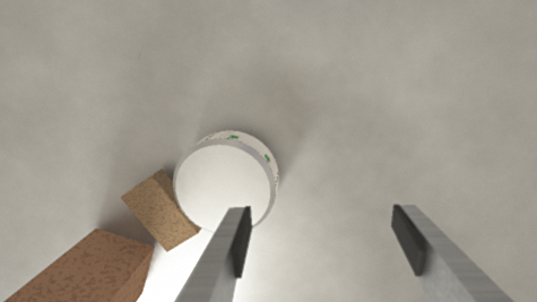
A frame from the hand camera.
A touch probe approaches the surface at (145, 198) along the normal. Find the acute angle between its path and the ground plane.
About 90°.

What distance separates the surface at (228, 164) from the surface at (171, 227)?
About 3.6 inches.

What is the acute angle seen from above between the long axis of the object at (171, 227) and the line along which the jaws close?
About 57°.

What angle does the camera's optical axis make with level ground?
About 71°.

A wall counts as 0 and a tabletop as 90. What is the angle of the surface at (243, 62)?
About 90°.

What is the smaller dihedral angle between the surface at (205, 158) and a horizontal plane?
About 0°.

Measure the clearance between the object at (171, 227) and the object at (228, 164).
About 0.4 inches.

